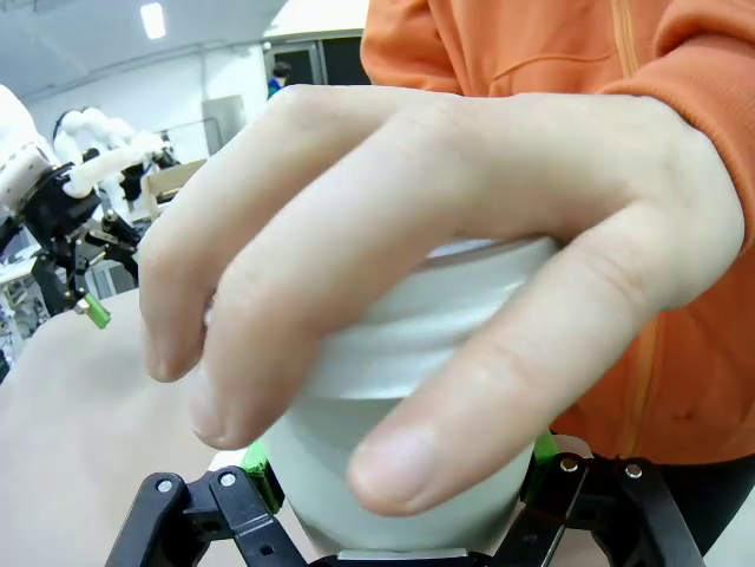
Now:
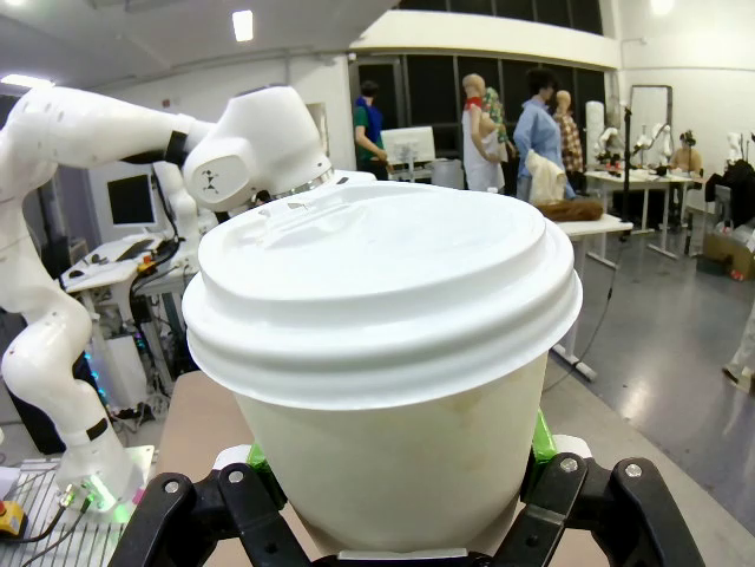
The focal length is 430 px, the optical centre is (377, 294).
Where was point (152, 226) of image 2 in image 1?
hidden
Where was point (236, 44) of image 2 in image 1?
[149, 42]
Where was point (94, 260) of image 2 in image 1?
[11, 261]
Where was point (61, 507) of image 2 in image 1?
out of view
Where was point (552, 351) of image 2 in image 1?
hidden
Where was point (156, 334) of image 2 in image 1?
hidden
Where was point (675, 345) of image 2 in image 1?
hidden
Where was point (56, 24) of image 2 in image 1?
out of view
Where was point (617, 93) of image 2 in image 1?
hidden
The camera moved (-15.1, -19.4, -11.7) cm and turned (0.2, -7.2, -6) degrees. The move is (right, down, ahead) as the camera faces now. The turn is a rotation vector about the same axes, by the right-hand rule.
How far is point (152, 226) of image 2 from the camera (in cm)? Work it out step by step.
In image 1: hidden, so can't triangulate
Depth by eye ≈ 263.9 cm
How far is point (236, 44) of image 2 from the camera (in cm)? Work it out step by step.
In image 1: (149, 42)
Lens distortion: too large to triangulate
Depth by eye ≈ 417.1 cm
